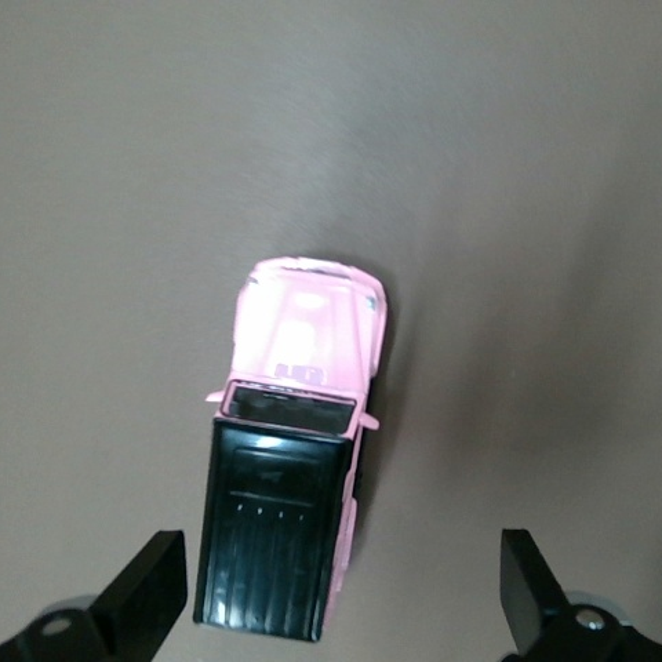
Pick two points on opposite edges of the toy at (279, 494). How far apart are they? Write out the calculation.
True span ≈ 12.3 cm
Edges: (259, 631), (316, 261)
Span in pixels = sqrt((316 - 259)^2 + (631 - 261)^2) = 374 px
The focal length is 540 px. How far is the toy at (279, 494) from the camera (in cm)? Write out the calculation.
Depth = focal length * true span / span in pixels = 540 * 12.3 / 374 = 17.8 cm
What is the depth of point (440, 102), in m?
0.19
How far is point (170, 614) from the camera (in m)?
0.14
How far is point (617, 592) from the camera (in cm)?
21.3
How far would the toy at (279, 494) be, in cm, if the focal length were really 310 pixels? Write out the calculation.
Depth = focal length * true span / span in pixels = 310 * 12.3 / 374 = 10.2 cm
